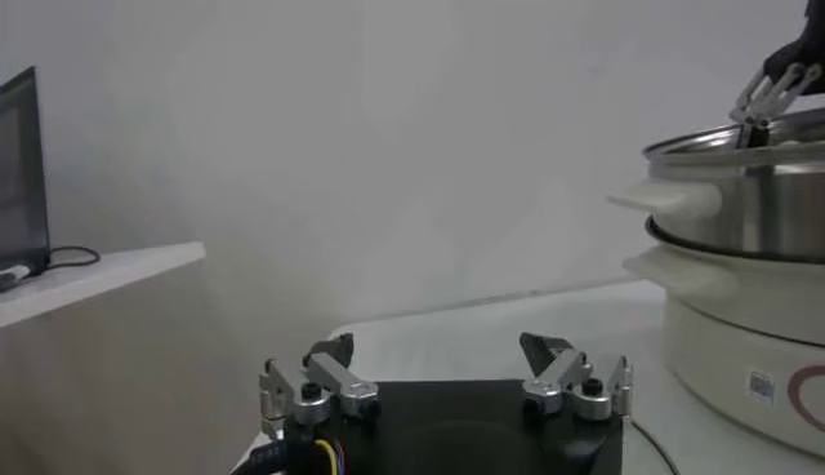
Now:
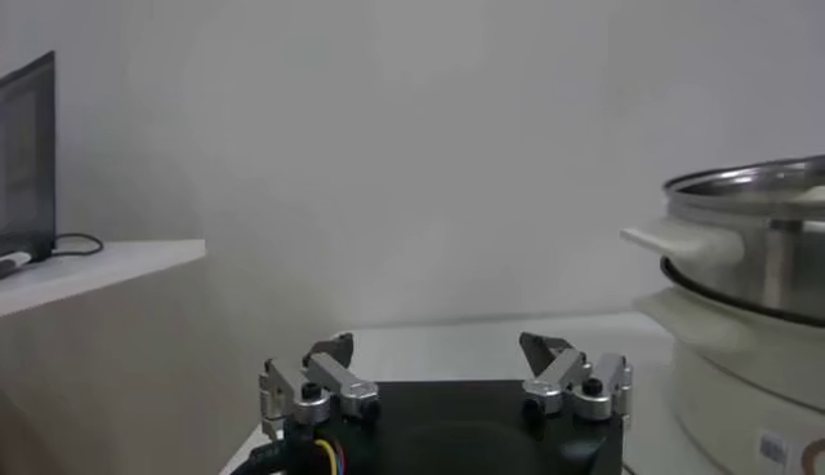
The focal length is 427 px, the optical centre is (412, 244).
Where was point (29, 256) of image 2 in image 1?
[27, 269]
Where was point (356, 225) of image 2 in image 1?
[348, 218]
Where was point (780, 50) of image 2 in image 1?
[745, 17]
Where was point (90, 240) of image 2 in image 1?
[86, 252]
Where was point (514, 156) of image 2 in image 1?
[499, 139]
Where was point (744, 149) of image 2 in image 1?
[718, 115]
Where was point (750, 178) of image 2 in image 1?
[724, 140]
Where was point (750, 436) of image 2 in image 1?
[741, 376]
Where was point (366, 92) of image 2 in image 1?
[349, 86]
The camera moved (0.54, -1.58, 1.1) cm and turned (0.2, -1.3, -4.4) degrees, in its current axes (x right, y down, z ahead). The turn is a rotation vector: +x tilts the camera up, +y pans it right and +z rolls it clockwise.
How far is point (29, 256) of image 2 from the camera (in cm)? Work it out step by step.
In image 1: (27, 269)
Lens distortion: small
Without the rotation = (27, 269) rotated by (-0.2, 1.3, 4.4) degrees = (43, 241)
Disparity in y = 241 - 256 = -15 px
Pixels from centre = 241 - 244 = -3 px
Depth = (focal length * move down - pixels from centre * move ahead) / disparity = (427 * (-1.58) - (-3) * 1.1) / (-15) = (-674.66 - (-3.3)) / (-15) = -671.36 / (-15) = 44.8 cm
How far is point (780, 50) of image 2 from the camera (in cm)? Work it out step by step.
In image 1: (745, 17)
Lens distortion: small
Without the rotation = (745, 17) rotated by (-0.2, 1.3, 4.4) degrees = (777, 42)
Disparity in y = 42 - 50 = -8 px, too small to triangulate
Depth by eye ≈ 53.8 cm
